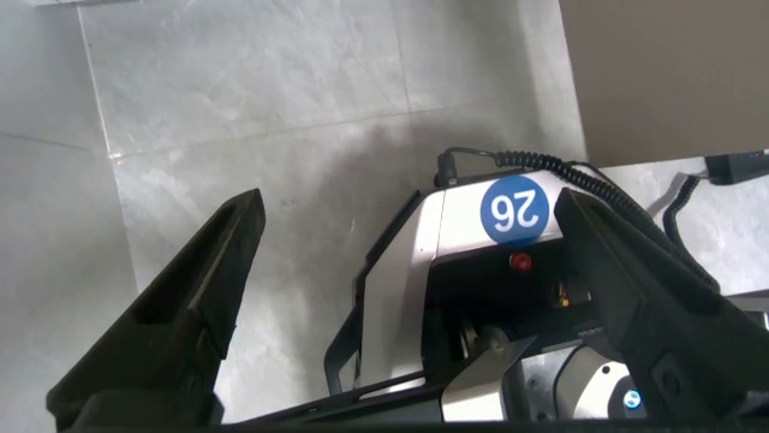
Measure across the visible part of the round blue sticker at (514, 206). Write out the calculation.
Physical span: about 8.7 cm
Endpoints: (510, 177), (519, 240)
Apparent span = sqrt((519 - 510)^2 + (240 - 177)^2) = 64 px
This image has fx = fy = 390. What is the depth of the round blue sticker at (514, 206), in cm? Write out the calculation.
Distance from the camera = focal length * physical span / apparent span = 390 * 8.7 / 64 = 53.0 cm
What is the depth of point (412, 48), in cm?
71.8
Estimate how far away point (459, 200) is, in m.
0.522
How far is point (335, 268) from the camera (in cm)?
75.4
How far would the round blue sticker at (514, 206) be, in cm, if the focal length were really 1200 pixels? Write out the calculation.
Distance from the camera = focal length * physical span / apparent span = 1200 * 8.7 / 64 = 163.1 cm
